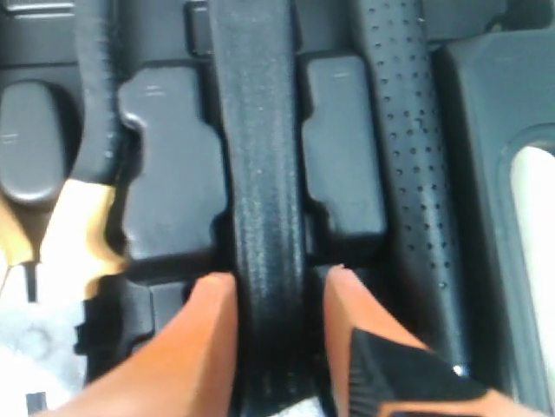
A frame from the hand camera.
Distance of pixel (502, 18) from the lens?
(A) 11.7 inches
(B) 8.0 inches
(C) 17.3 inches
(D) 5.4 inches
D
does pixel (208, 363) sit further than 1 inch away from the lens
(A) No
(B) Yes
B
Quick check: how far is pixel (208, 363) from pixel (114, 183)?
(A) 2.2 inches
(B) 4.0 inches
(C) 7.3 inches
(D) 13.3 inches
A
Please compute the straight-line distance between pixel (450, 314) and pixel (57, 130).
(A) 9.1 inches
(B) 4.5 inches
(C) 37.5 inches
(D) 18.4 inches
B
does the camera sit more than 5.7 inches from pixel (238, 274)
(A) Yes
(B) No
B
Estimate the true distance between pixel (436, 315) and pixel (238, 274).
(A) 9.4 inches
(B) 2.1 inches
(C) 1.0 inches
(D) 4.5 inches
B
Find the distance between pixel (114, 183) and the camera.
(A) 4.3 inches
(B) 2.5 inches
A
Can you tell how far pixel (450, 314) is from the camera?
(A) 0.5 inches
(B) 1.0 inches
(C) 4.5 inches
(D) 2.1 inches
C
